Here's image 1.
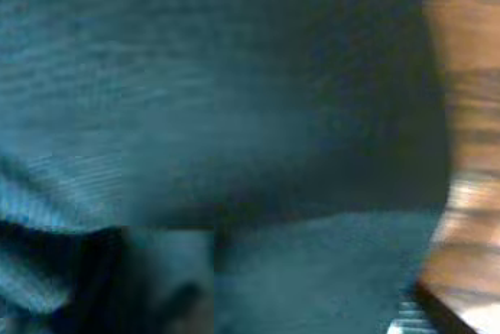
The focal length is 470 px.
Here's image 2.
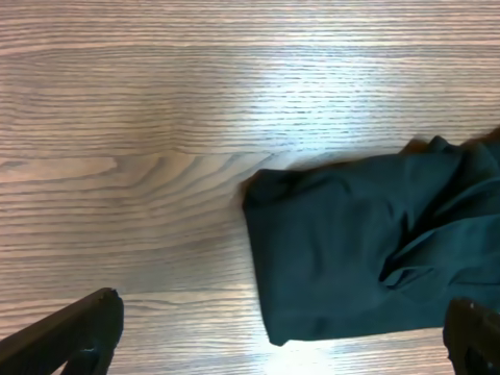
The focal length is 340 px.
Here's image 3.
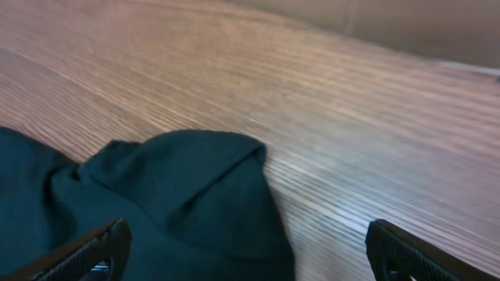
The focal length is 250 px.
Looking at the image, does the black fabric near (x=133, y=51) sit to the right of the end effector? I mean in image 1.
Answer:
no
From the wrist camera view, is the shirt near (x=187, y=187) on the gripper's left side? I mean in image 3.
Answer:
yes
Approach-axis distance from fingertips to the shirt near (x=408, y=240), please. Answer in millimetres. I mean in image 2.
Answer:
187
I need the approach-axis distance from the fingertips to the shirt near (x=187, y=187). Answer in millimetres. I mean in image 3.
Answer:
93
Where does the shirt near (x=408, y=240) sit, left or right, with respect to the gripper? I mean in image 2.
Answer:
right
